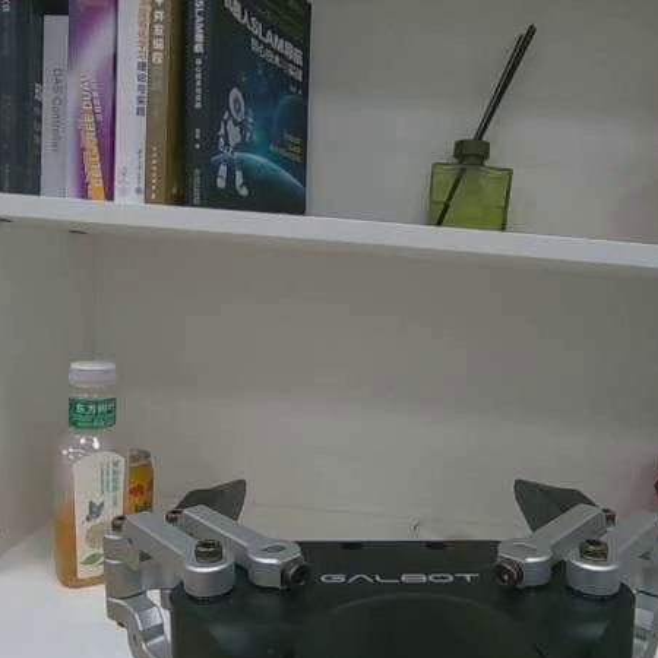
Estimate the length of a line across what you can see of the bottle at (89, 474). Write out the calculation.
Physical size ≈ 20.3 cm
Endpoints: (89, 361), (89, 584)
Size in the image = 584 - 361 = 223 px
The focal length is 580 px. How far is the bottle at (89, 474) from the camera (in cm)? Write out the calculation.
Depth = focal length * physical size / size in the image = 580 * 20.3 / 223 = 52.8 cm
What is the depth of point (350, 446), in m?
0.725
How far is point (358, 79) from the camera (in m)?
0.661
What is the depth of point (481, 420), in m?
0.715
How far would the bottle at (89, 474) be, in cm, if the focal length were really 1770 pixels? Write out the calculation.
Depth = focal length * physical size / size in the image = 1770 * 20.3 / 223 = 161.1 cm
